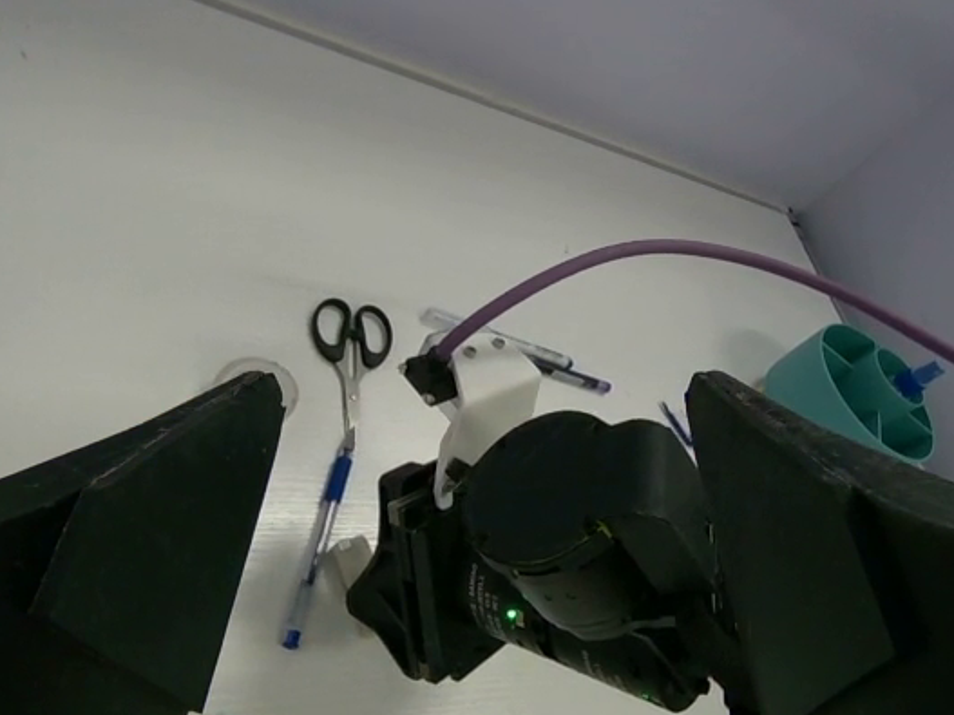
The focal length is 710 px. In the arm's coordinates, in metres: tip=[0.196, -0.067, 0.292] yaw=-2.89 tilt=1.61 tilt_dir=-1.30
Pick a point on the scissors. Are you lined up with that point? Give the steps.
Scissors: pixel (350, 352)
Where the gripper would land if lowered straight down: (199, 688)
Error right in the image ≈ 0.044 m
Error up in the image ≈ 0.218 m
Image right, in the arm's axes = (cos(yaw), sin(yaw)) = (cos(-2.89), sin(-2.89)) = (-0.969, -0.249)
Image up, in the arm's axes = (-sin(yaw), cos(yaw)) = (0.249, -0.969)
Move = error right × image right + error up × image up = 0.044 × (-0.969, -0.249) + 0.218 × (0.249, -0.969) = (0.012, -0.222) m
Goal = tip + move = (0.196, -0.067) + (0.012, -0.222) = (0.208, -0.289) m
Length of the move = √(0.012² + (-0.222)²) = 0.222 m
Lined up (within 0.02 m)? 0.222 ≥ 0.02, so no
